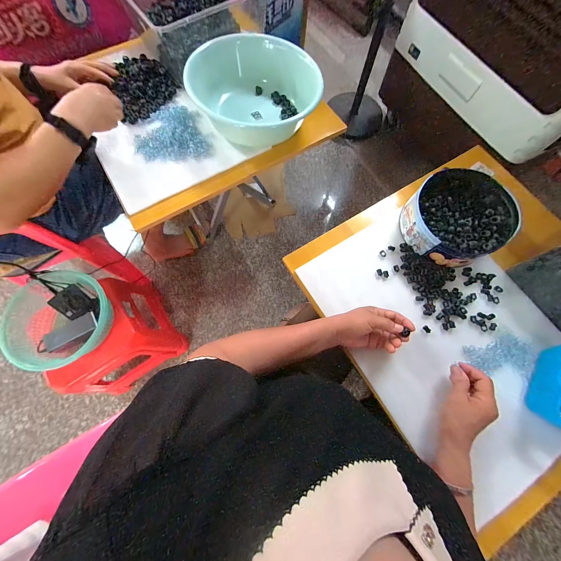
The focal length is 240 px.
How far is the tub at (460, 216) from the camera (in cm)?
47.8
